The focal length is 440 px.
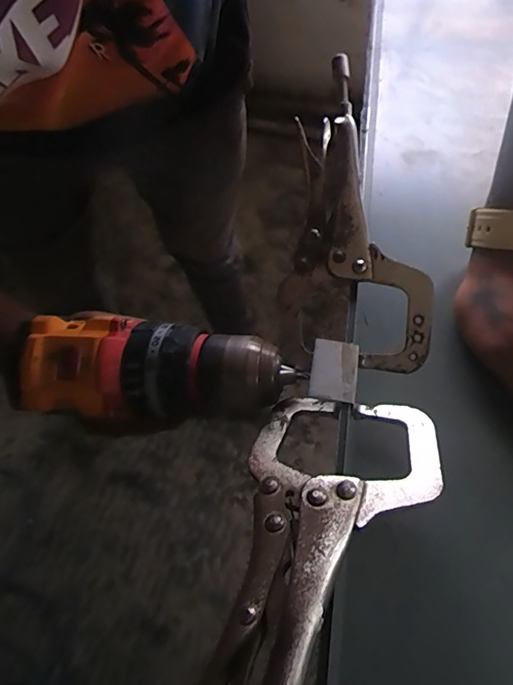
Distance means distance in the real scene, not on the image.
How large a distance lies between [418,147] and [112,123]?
0.409 metres

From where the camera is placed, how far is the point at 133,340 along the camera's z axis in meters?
0.237

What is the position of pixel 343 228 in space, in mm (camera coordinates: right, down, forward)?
(49, -64, 250)

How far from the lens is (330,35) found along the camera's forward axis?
1.507 meters

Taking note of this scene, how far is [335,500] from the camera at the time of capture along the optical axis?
181 millimetres

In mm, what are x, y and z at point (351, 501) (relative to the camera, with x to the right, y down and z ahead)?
(38, 64, 181)

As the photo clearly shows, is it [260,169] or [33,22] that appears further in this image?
[260,169]

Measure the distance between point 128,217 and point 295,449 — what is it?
94.1cm

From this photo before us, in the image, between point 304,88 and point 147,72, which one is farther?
point 304,88

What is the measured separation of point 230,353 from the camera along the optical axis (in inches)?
9.07

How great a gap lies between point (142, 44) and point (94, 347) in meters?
0.223

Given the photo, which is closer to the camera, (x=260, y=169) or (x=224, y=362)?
(x=224, y=362)

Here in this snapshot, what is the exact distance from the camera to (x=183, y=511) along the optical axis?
3.417 ft

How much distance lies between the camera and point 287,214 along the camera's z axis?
1517 mm

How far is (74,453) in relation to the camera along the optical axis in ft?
3.524

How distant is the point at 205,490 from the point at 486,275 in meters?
0.932

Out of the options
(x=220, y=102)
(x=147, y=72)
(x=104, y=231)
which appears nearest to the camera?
(x=147, y=72)

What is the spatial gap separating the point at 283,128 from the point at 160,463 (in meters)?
1.316

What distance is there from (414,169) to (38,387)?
32.4cm

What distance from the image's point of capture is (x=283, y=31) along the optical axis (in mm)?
1552

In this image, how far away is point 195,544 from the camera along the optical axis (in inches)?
39.46

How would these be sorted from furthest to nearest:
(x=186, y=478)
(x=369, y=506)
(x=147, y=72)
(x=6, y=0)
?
(x=186, y=478), (x=147, y=72), (x=6, y=0), (x=369, y=506)

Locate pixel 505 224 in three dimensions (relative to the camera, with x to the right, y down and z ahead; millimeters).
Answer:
(144, -68, 255)
